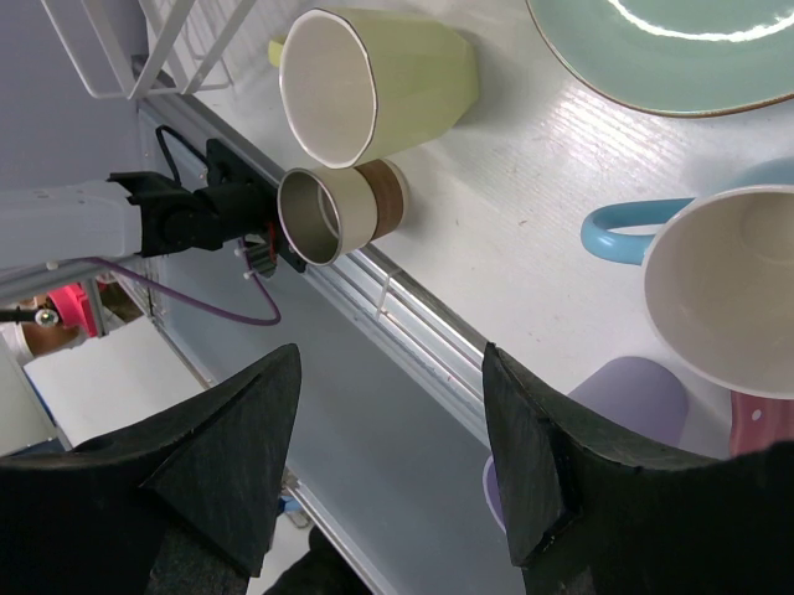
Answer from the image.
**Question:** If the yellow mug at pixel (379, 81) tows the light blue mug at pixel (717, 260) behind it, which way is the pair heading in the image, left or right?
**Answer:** Left.

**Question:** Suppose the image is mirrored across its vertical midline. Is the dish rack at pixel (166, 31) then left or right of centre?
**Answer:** Right.

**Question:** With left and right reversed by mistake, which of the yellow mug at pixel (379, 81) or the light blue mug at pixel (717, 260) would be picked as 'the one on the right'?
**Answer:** The yellow mug.

